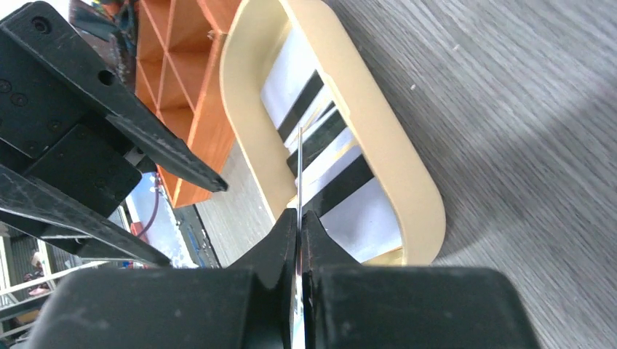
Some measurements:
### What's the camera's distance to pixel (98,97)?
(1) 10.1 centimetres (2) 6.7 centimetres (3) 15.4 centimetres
(3)

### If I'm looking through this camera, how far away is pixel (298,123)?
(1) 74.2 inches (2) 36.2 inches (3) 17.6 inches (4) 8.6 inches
(4)

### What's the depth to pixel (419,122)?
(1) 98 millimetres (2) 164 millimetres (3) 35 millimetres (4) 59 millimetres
(2)

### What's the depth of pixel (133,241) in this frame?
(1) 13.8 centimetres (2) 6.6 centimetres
(1)

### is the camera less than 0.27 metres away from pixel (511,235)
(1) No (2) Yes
(2)

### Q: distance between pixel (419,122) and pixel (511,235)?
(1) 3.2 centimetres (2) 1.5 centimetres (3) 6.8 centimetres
(3)

